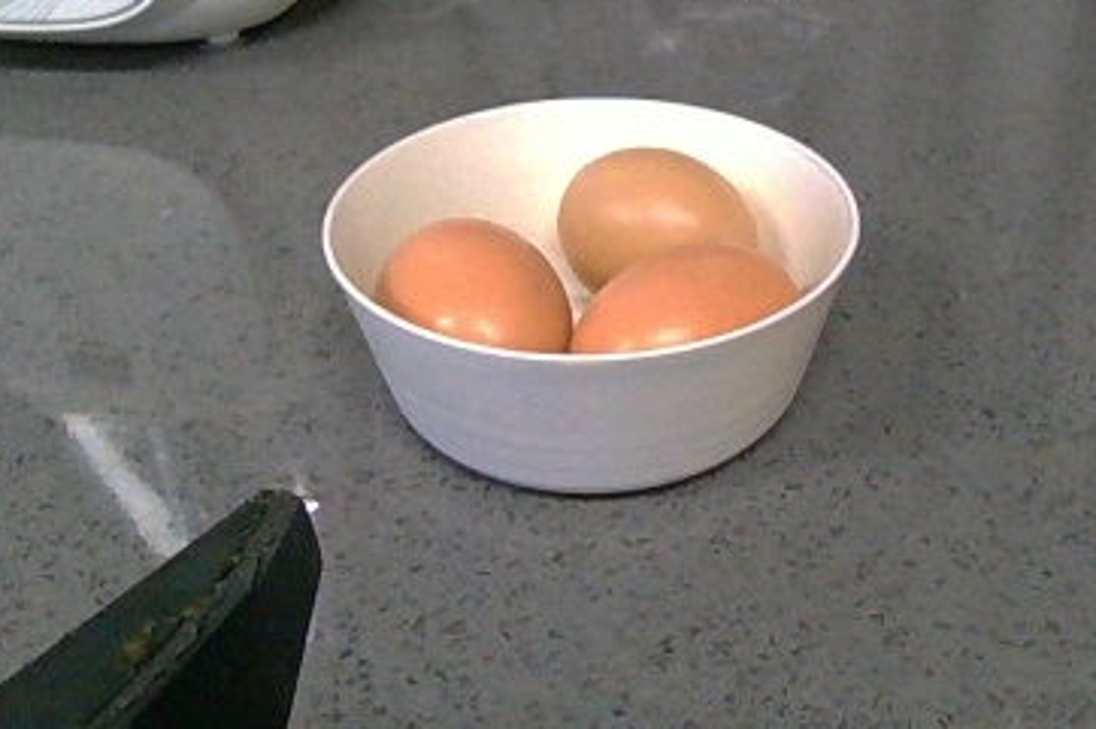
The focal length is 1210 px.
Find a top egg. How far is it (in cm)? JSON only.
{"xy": [646, 201], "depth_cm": 28.5}
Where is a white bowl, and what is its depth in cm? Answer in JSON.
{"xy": [640, 418], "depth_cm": 23.3}
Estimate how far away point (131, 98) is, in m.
0.433
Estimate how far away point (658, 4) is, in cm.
53.0
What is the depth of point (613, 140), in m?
0.314
